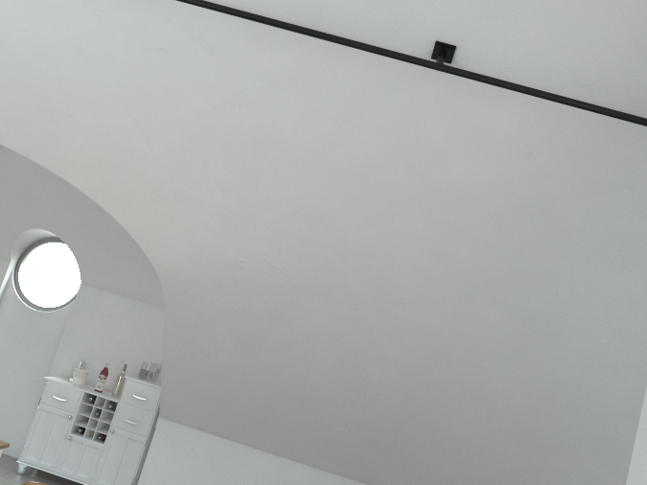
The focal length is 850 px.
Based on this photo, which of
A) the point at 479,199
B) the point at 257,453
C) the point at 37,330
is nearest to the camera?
the point at 479,199

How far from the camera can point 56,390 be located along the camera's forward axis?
8.28 m

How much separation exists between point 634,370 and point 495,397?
41.9 inches

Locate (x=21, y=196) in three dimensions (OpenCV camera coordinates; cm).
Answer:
(-301, -45, 839)

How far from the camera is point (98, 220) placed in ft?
27.4

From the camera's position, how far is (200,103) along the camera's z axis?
532 centimetres

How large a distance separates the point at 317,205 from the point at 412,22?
5.10 feet

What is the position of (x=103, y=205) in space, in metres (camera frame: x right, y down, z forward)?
(-1.62, -0.27, 6.22)

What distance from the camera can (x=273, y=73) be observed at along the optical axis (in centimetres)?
503

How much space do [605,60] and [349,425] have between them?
158 inches

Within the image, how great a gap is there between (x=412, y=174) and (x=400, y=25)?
3.45ft

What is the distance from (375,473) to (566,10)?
480 centimetres

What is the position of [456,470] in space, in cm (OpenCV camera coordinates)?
(112, 192, 740)

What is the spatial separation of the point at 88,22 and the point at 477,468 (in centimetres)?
476

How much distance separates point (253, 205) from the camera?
5.83m

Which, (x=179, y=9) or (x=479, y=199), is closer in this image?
(x=179, y=9)

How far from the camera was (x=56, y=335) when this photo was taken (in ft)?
29.6

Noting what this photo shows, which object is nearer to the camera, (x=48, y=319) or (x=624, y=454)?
(x=624, y=454)

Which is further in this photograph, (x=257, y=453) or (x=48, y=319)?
(x=48, y=319)

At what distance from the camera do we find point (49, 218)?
8.48 metres

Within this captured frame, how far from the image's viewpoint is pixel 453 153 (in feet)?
16.8

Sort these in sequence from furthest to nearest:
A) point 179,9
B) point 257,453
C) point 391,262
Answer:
point 257,453
point 391,262
point 179,9

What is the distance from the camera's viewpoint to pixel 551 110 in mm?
4753
